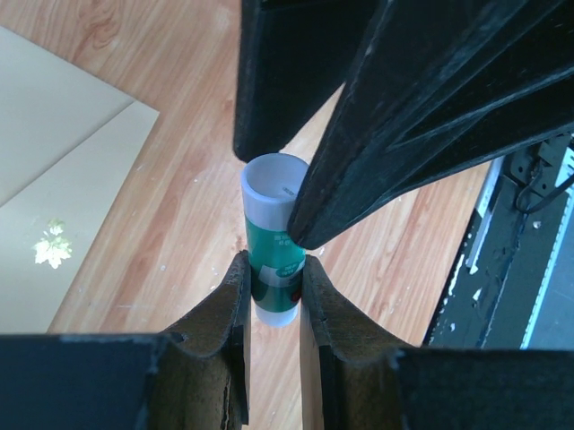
**Question:** which of the spot at 102,221 and the spot at 247,211 does the camera see from farther away
**Answer:** spot at 102,221

**Question:** Guess how far the spot at 87,175 is from the lens. (Unit: meters) Just the number.
**Answer:** 0.262

**Question:** what is distance between the spot at 165,109 and the spot at 102,221
(Unit: meters) Just the number.
**Answer:** 0.092

**Question:** At what distance from the camera does the spot at 74,154 appear (meters)? Just the number.
**Answer:** 0.259

**Question:** What is the depth value of the spot at 31,245 (meters)? Just the number.
**Answer:** 0.251

**Question:** The spot at 87,175 to the spot at 74,154, how far (meters)? Just the number.
**Answer:** 0.016

**Question:** distance camera the spot at 1,38
(Unit: meters) Just the number.
**Answer:** 0.244

**Question:** In the actual world, the spot at 247,211 is how far from the spot at 1,38 (meters)? Just the number.
**Answer:** 0.248

